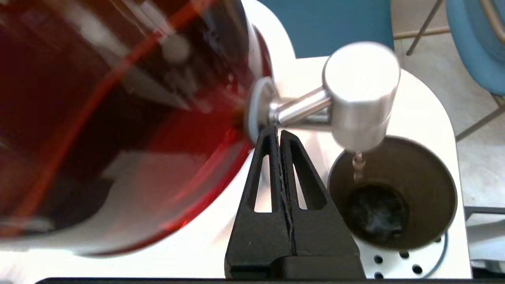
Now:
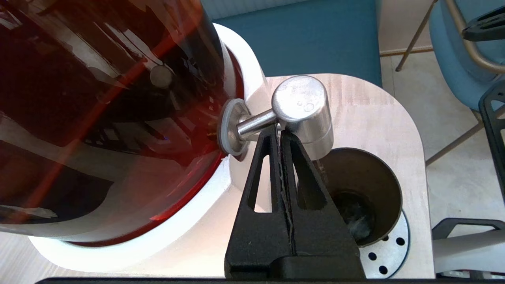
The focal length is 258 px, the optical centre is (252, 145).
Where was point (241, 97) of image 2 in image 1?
[269, 76]
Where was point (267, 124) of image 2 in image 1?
[315, 108]
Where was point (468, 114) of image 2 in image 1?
[484, 100]
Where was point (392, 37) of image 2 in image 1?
[404, 18]
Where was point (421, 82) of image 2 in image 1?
[434, 66]
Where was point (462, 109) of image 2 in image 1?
[478, 93]
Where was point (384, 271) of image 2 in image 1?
[418, 271]
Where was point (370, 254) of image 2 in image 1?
[401, 252]
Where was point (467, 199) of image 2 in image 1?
[481, 187]
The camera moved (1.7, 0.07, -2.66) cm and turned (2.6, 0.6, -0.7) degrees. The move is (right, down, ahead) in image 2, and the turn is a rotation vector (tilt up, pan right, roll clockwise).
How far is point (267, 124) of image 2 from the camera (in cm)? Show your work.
In image 1: (315, 108)
Lens distortion: small
Without the rotation = (315, 108) rotated by (-2.6, -0.6, 0.7) degrees = (312, 121)
Shift in x = 312 − 267 = 45 px
Pixels from centre = 312 − 252 = 60 px
Depth = (focal length × move right − pixels from centre × move ahead) ÷ shift = (258 × 1.7 − 60 × (-2.66)) ÷ 45 = (438.6 − (-159.6)) ÷ 45 = 598.2 ÷ 45 = 13.3 cm
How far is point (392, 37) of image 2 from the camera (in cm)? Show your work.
In image 1: (404, 18)
Lens distortion: small
Without the rotation = (404, 18) rotated by (-2.6, -0.6, 0.7) degrees = (399, 35)
Shift in x = 399 − 392 = 7 px, too small to triangulate
Depth ≈ 119.7 cm
